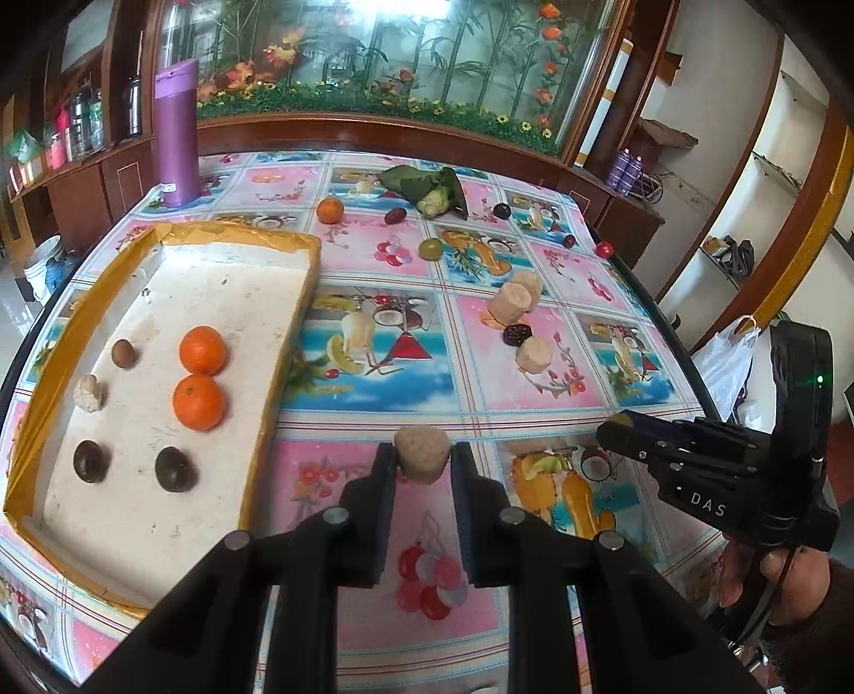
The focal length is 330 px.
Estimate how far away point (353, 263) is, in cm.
30.5
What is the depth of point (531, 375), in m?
0.266
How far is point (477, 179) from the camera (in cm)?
49.9
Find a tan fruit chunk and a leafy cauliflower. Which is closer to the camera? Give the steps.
Tan fruit chunk: pixel (421, 454), depth ≈ 11.7 cm
Leafy cauliflower: pixel (435, 192), depth ≈ 38.4 cm
Comparison: 11.7 < 38.4
Answer: tan fruit chunk
